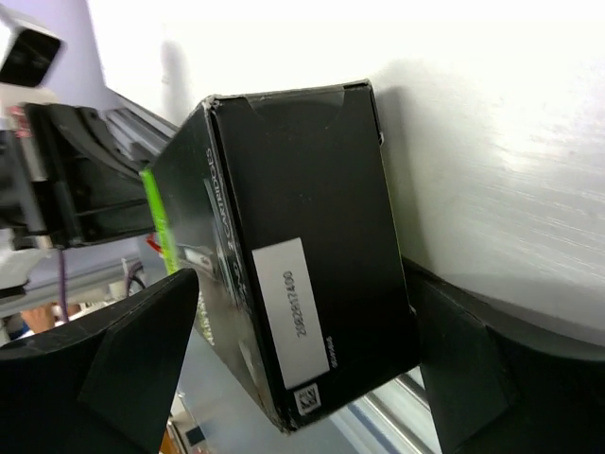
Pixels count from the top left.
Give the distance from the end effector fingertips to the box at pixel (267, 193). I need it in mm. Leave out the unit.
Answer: 54
